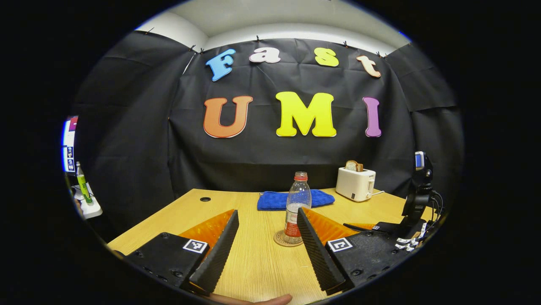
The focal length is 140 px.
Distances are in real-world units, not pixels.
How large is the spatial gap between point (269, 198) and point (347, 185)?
14.13 inches

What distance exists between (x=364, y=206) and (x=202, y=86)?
1.100 metres

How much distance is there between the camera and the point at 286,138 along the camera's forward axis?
25.62 inches

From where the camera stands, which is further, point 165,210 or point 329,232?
point 165,210

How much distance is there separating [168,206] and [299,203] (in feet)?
1.641

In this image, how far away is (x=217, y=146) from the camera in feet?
2.120

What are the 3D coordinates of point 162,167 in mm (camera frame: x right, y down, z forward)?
(-596, 87, 562)

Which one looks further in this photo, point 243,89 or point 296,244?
point 243,89

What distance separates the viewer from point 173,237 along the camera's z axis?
6.0 centimetres

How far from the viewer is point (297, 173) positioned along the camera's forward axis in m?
0.277

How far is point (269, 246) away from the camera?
25.3cm

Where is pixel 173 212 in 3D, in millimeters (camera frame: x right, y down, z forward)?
(-352, 238, 350)

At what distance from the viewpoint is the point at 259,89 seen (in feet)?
2.175

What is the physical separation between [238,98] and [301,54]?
556mm

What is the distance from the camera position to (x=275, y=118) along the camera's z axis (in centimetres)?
65.6

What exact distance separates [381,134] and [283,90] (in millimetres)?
648

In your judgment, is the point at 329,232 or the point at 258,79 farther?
the point at 258,79

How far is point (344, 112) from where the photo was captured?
629mm

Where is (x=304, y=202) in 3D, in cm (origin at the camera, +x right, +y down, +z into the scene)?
(7.0, 11.1, 24.9)

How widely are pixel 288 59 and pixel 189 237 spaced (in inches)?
38.11

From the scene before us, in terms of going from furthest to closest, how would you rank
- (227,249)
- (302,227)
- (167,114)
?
(167,114) > (302,227) > (227,249)

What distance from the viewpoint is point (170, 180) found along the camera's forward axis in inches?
23.84

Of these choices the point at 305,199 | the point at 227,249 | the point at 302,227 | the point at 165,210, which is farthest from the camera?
the point at 165,210
